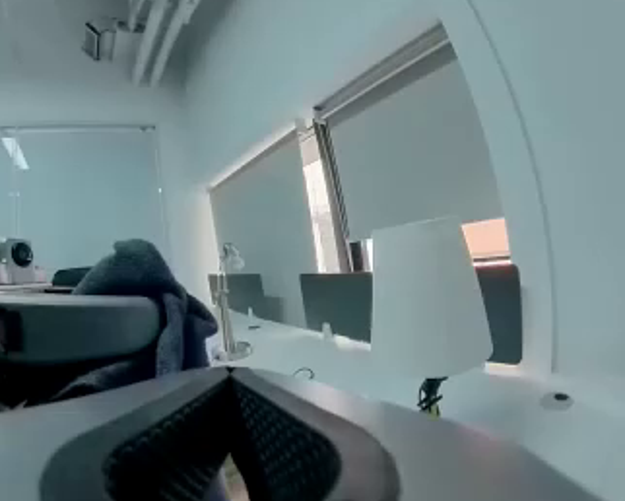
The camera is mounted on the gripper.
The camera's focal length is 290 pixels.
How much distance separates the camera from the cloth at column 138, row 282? approximately 0.13 meters
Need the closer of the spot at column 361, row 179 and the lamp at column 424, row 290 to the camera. the lamp at column 424, row 290
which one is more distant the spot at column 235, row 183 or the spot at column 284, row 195 the spot at column 235, row 183
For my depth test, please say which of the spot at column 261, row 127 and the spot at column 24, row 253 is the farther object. the spot at column 261, row 127
